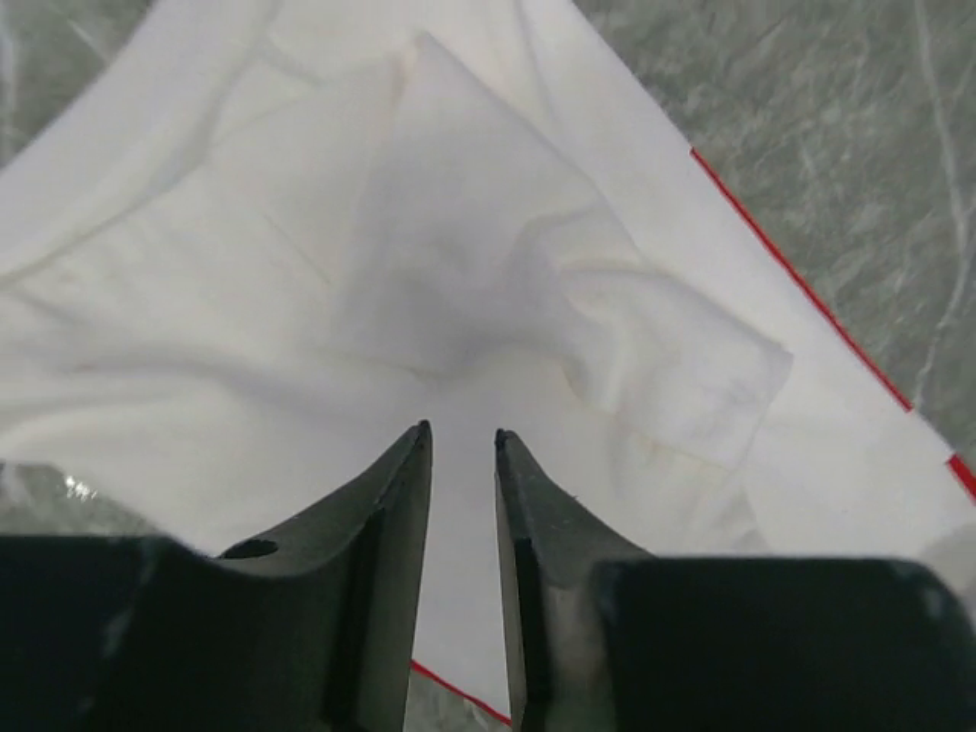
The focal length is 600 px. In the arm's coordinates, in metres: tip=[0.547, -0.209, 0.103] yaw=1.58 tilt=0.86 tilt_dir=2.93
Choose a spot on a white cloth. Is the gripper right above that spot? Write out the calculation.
White cloth: at (391, 214)
Going straight down, the gripper lands at: (421, 408)
Error right in the picture ≈ -0.011 m
Error up in the picture ≈ 0.068 m
Picture right, in the arm's axes = (cos(yaw), sin(yaw)) = (cos(1.58), sin(1.58)) = (-0.009, 1.000)
Picture up, in the arm's axes = (-sin(yaw), cos(yaw)) = (-1.000, -0.009)
Move = error right × picture right + error up × picture up = -0.011 × (-0.009, 1.000) + 0.068 × (-1.000, -0.009) = (-0.068, -0.012) m
Goal = tip + move = (0.547, -0.209) + (-0.068, -0.012) = (0.479, -0.221) m
Length of the move = √((-0.068)² + (-0.012)²) = 0.069 m
Lined up (within 0.02 m)? 0.069 ≥ 0.02, so no
